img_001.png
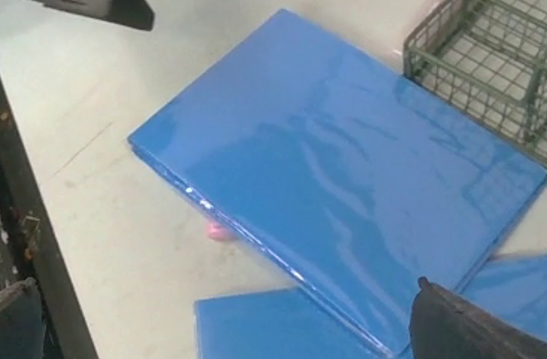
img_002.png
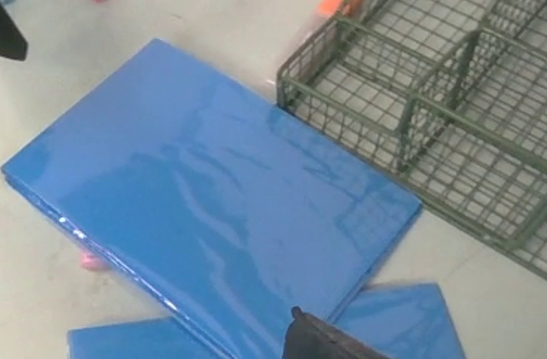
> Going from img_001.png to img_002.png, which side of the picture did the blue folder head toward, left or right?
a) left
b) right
a) left
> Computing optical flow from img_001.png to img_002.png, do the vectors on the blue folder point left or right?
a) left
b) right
a) left
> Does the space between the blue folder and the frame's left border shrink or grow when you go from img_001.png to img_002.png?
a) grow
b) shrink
b) shrink
